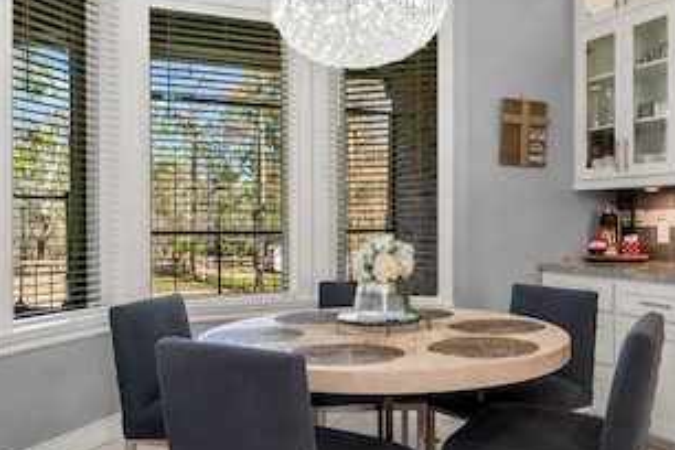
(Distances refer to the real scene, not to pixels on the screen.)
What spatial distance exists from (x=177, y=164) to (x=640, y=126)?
8.29ft

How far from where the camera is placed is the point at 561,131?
4.25 meters

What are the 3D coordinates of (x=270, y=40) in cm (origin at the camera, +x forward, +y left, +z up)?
(434, 38, 107)

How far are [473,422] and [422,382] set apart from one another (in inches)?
20.5

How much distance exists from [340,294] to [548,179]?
152cm

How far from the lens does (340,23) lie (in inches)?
106

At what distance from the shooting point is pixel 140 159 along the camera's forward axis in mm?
3943

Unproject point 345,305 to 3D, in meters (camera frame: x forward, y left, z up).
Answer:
(3.48, -0.04, -0.38)

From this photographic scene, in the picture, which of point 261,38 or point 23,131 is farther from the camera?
point 261,38

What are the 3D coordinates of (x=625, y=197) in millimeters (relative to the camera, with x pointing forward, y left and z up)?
(4366, -1749, 167)

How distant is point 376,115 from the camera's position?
4.33 metres

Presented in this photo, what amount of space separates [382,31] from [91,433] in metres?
2.42

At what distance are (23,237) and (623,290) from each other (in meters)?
2.86

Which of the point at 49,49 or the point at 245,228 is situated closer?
the point at 49,49

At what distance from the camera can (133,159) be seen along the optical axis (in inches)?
154

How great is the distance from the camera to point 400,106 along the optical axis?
427cm

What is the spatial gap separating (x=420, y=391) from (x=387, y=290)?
0.77 metres

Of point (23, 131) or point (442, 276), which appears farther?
point (442, 276)

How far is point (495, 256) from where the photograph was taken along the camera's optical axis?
4.07 metres

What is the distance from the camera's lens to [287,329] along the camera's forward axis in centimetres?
266

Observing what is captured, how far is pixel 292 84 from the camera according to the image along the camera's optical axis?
14.2ft
